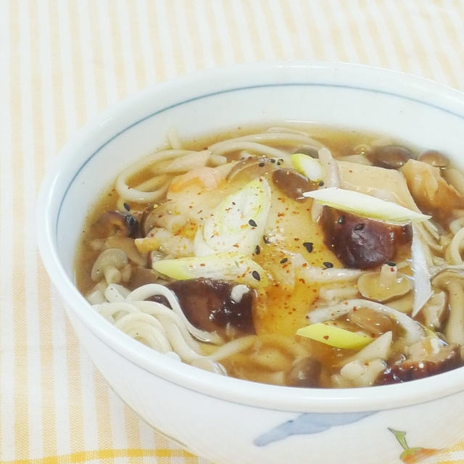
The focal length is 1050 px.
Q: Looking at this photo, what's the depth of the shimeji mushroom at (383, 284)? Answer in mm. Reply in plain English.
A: The z-distance from the camera to the shimeji mushroom at (383, 284) is 366 millimetres.
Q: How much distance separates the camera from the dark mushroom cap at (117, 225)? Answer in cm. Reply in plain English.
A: From where the picture was taken, the dark mushroom cap at (117, 225) is about 38.2 centimetres away.
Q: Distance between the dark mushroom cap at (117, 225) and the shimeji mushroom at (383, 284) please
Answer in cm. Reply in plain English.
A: The real-world distance between the dark mushroom cap at (117, 225) and the shimeji mushroom at (383, 284) is approximately 9.8 centimetres.
